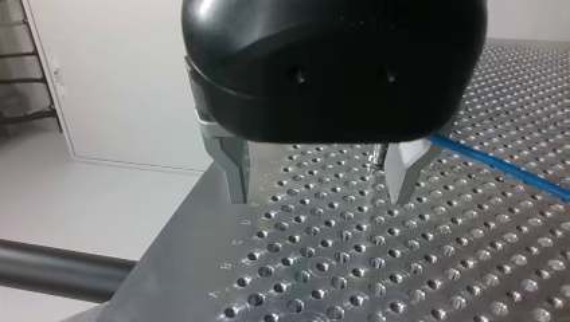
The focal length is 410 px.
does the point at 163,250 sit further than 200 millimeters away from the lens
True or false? true
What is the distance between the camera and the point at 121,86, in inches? 56.3 inches
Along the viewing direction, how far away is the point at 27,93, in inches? 69.3 inches
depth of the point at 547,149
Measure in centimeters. 35.5 centimeters
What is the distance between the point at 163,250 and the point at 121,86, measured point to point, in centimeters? 134.3 centimeters
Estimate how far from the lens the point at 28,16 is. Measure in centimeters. 136.0 centimeters
